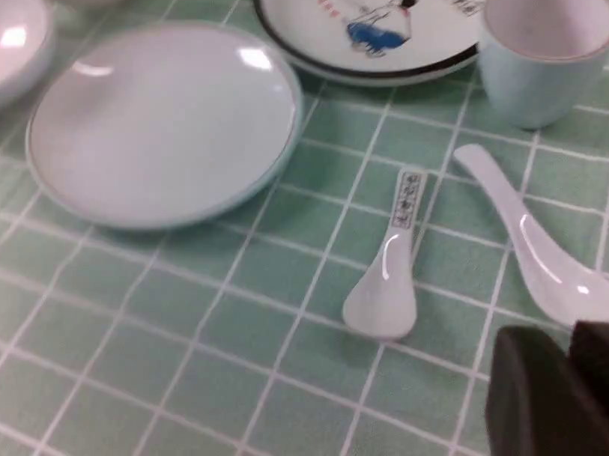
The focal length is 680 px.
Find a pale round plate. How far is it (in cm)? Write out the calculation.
Position in the image: (164, 127)
Endpoints: (38, 182), (291, 70)
Size in pixels = sqrt((291 - 38)**2 + (182 - 70)**2) = 277 px
Real size ~ 17.9 cm
Distance from the camera = focal length * real size / size in pixels = 680 * 17.9 / 277 = 43.9 cm
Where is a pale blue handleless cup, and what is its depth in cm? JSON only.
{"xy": [547, 37], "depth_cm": 41.5}
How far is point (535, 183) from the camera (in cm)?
41.6
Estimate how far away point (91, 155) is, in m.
0.450
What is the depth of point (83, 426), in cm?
35.4
